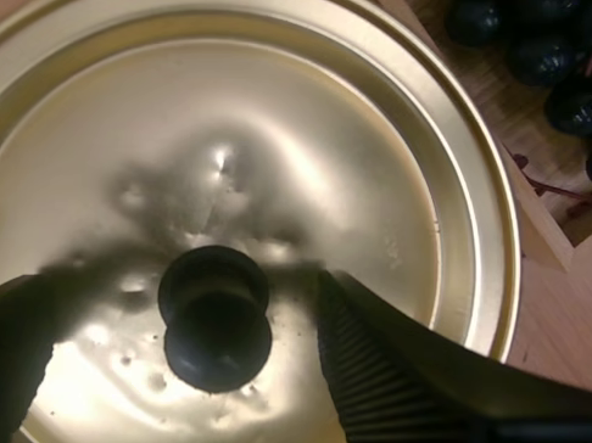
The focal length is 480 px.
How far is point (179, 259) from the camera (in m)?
0.121
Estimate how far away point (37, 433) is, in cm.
13.1
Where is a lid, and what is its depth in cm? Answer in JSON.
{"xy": [206, 121], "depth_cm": 12.2}
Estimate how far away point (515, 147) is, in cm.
20.1
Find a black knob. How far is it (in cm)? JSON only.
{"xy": [214, 317], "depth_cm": 9.8}
